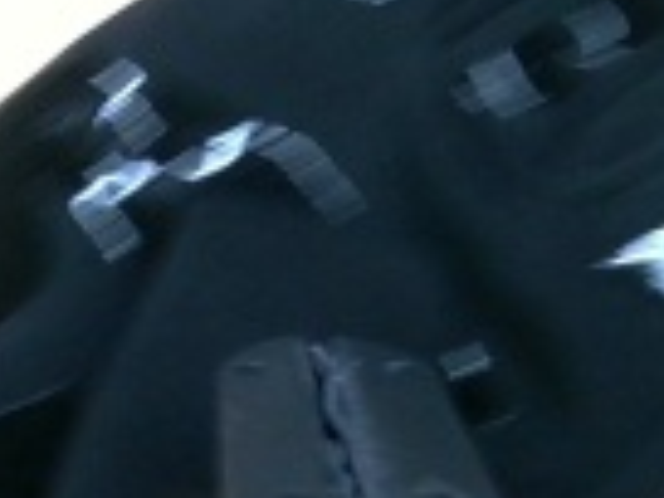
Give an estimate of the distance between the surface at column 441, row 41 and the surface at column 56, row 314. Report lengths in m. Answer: ~0.058 meters.
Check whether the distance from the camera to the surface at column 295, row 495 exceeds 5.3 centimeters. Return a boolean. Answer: True
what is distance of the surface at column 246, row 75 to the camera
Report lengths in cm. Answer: ~13.3 centimeters.
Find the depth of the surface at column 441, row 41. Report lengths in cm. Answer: ~13.5 centimeters.
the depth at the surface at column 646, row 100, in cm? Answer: ~13.7 centimeters.
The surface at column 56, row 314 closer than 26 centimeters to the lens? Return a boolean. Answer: True
